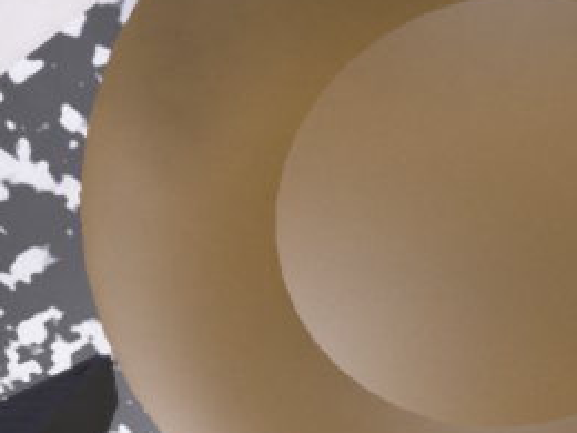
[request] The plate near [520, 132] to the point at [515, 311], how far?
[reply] approximately 1.9 inches
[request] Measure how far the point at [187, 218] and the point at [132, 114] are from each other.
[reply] approximately 1.1 inches
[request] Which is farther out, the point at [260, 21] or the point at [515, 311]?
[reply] the point at [515, 311]
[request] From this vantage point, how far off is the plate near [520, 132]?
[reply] approximately 6.5 inches
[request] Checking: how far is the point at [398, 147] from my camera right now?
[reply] approximately 6.7 inches
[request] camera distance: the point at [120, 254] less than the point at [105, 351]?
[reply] yes
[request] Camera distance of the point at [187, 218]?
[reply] approximately 6.9 inches
